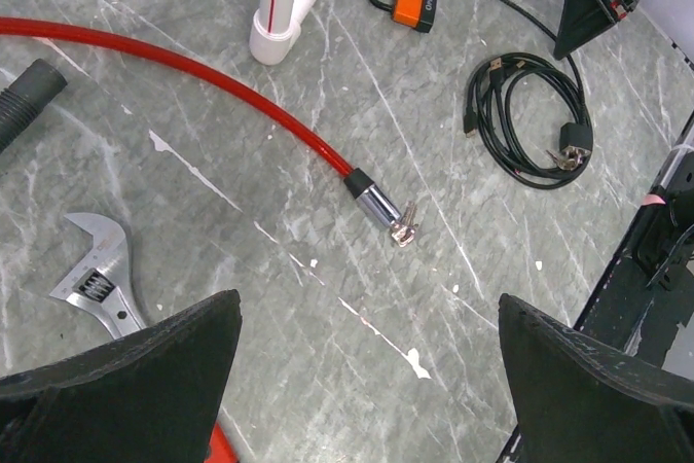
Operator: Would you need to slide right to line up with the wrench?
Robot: no
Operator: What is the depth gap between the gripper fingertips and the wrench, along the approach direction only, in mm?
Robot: about 100 millimetres
